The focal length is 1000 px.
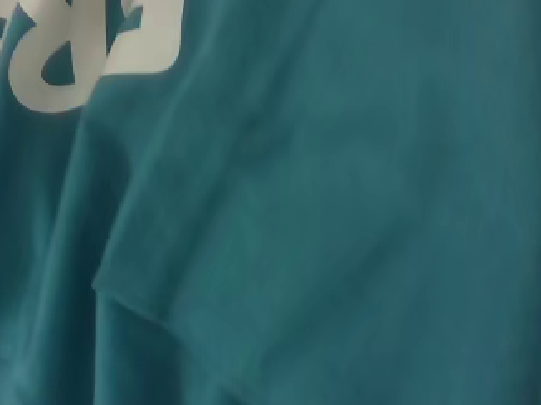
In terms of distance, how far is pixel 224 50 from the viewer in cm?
26.4

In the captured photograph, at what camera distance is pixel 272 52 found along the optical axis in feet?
0.845

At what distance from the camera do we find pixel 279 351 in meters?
0.245

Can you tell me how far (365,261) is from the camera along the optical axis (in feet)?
0.759

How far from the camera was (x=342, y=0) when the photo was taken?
0.245 meters

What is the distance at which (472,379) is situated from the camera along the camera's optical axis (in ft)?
0.691

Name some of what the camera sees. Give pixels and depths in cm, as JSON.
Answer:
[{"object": "shirt", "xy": [301, 229], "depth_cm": 24.6}]

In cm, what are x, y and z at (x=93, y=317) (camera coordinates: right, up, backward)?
(-5.2, -3.4, -29.2)

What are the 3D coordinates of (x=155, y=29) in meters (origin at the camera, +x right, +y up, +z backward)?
(-0.033, 0.049, -0.285)

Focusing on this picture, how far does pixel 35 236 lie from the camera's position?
0.998ft

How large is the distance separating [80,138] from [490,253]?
0.441 feet

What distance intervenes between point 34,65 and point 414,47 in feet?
0.398

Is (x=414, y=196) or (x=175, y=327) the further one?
(x=175, y=327)

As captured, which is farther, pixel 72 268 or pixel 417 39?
pixel 72 268

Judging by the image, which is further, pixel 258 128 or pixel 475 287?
pixel 258 128

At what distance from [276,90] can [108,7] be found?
6.8 cm

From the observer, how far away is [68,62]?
297 mm

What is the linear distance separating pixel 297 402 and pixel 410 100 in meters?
0.076
